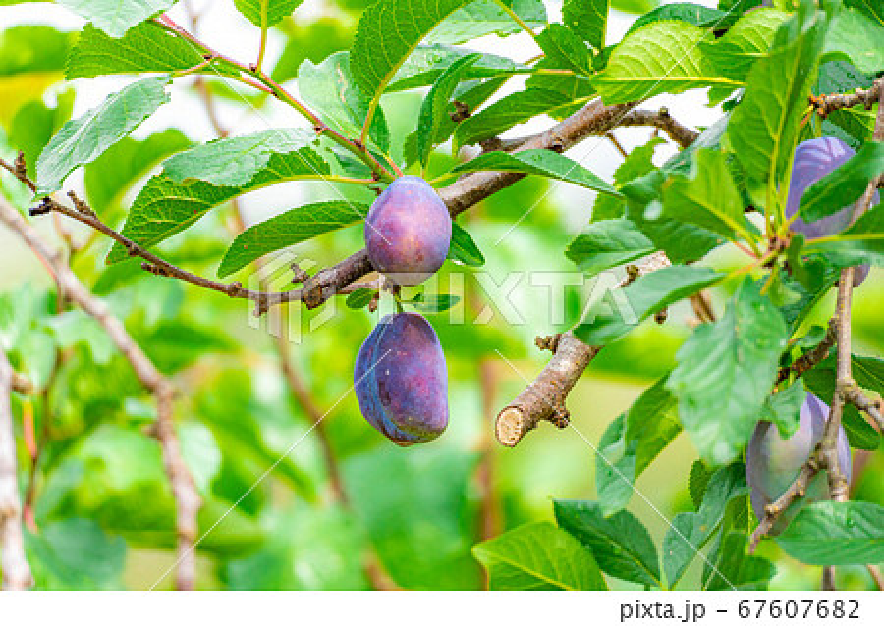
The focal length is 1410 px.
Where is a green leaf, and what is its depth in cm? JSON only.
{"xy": [201, 199], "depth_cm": 50.1}
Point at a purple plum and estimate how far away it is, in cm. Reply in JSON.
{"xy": [812, 173], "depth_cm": 47.6}
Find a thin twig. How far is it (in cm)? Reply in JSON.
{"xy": [663, 124], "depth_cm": 60.4}
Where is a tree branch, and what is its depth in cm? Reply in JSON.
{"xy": [474, 191], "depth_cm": 55.4}
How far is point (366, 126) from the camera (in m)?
0.520
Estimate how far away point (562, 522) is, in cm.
48.7
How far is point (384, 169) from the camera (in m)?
0.527
